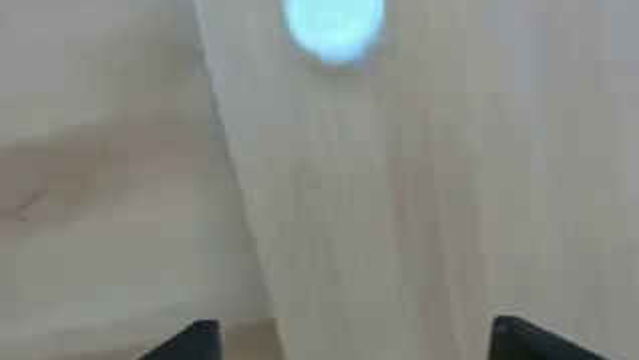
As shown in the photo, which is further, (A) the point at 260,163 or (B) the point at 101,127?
(B) the point at 101,127

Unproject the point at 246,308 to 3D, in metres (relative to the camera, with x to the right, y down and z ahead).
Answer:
(-0.034, 0.059, 0.293)

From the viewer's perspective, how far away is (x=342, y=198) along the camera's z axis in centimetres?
24.2

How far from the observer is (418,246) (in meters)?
0.243

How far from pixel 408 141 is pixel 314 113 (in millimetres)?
36

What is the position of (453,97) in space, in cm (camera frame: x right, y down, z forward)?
(4.8, -2.9, 23.9)

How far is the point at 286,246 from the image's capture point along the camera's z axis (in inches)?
9.59

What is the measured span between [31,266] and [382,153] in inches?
6.72

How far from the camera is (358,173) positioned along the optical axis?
24.1 centimetres

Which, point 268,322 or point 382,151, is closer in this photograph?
point 382,151

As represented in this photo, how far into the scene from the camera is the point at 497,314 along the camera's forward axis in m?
0.245

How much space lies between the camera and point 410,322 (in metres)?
0.246

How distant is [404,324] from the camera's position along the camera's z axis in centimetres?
24.6

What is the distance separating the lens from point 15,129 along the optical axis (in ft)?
0.938

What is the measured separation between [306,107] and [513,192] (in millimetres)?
82

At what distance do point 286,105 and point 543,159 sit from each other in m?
0.095

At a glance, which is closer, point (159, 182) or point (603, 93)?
point (603, 93)

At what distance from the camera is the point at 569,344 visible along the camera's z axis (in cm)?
9.2

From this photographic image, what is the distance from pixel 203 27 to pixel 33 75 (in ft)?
0.317

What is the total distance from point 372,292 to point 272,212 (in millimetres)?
49

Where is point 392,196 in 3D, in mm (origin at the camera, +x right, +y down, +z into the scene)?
(27, 6, 242)
